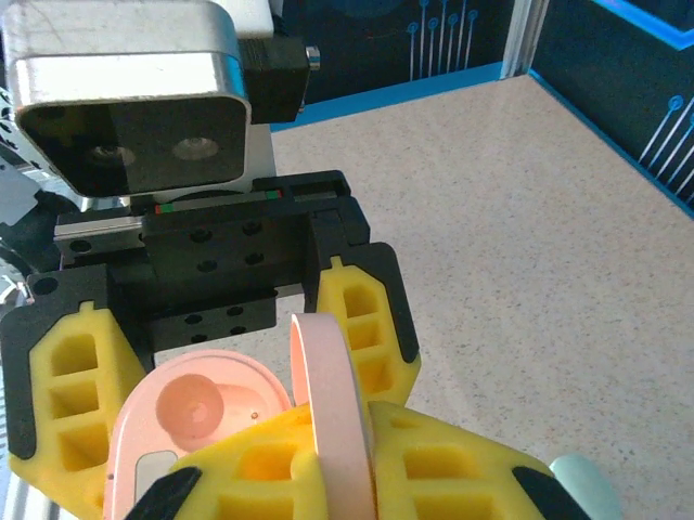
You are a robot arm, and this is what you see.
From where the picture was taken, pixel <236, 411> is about 101 mm away.
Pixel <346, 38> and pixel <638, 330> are 607 mm apart.
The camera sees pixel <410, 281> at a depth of 507 mm.
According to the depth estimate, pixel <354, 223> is 141 mm from the camera.
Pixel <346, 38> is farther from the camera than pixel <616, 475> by 344 mm.
